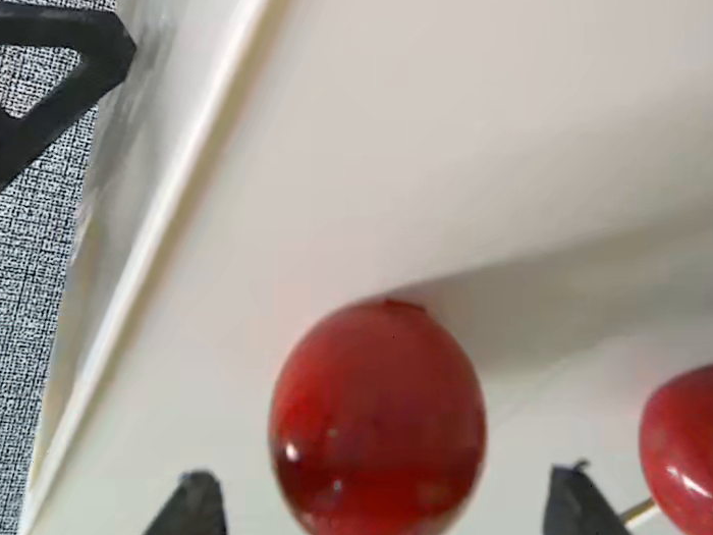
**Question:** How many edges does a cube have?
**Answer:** A cube has twelve edges.

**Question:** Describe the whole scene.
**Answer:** A shiny, rounded red object that looks like a small fruit sits on a smooth off-white surface, with another red one partly in view at the right. Two dark gripper tips show along the bottom edge. At the left there is a pale raised rim, a grey speckled surface and part of a black object.

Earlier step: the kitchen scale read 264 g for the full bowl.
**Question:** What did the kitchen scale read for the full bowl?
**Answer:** 264 g

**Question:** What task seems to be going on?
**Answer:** Picking up a small red object

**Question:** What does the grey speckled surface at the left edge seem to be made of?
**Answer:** Woven fabric

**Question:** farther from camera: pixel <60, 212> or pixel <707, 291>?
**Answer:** pixel <60, 212>

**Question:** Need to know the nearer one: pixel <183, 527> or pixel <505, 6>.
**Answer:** pixel <505, 6>

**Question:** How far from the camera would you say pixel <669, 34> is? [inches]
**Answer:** 2.3 inches

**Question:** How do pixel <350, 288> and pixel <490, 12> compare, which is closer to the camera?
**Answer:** pixel <490, 12>

